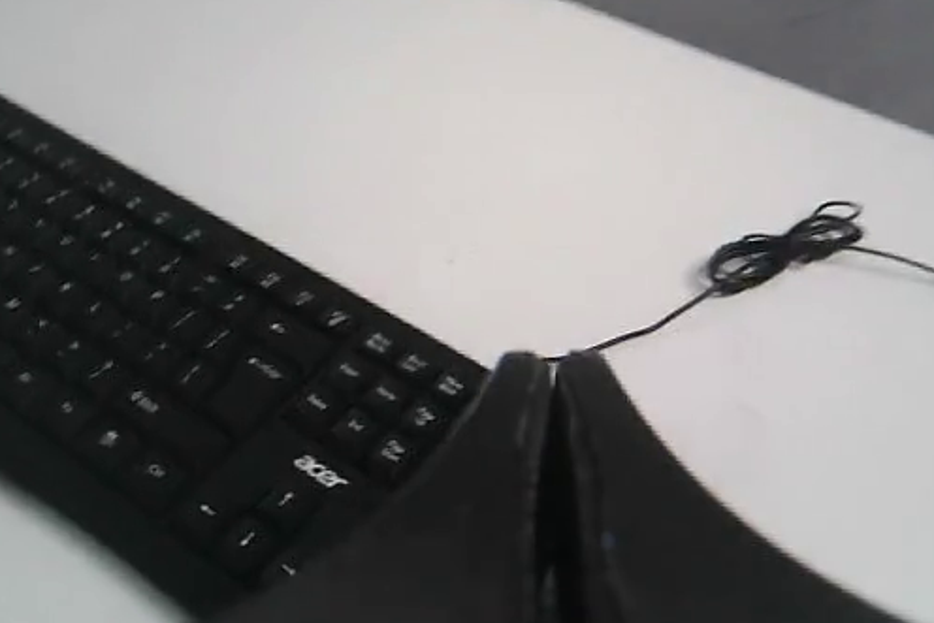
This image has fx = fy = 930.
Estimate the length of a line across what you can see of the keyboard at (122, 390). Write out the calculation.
Actual size ≈ 14.8 cm
Endpoints: (54, 509), (220, 220)
Size in pixels = √((220 − 54)² + (509 − 220)²) = 333 px
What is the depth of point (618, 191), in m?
0.55
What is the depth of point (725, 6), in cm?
115.1
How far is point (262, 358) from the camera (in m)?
0.39
